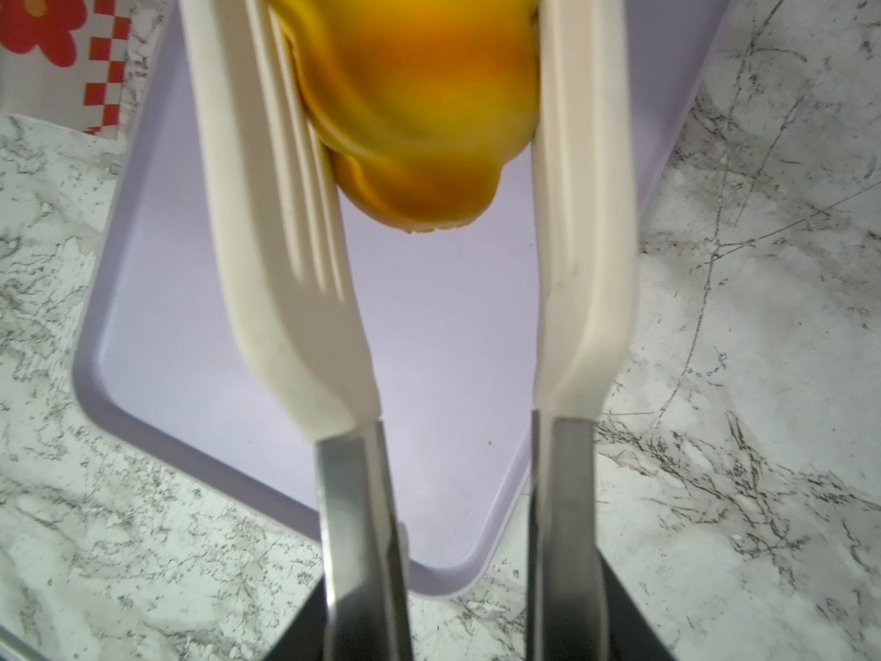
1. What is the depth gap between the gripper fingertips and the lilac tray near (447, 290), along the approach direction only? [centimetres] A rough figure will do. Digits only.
14
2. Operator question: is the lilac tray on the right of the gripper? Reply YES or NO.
NO
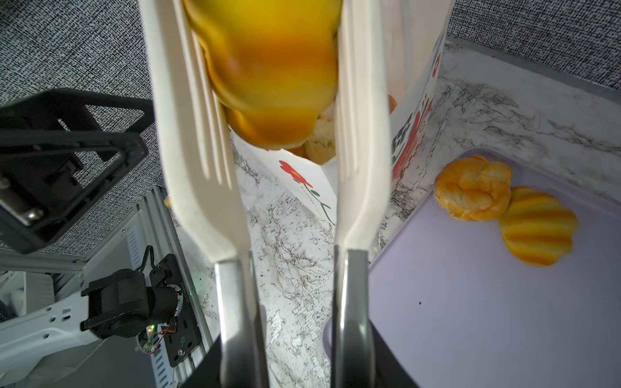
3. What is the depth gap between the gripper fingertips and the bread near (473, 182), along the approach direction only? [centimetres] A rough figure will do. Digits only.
20
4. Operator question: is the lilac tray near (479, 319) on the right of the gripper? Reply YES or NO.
YES
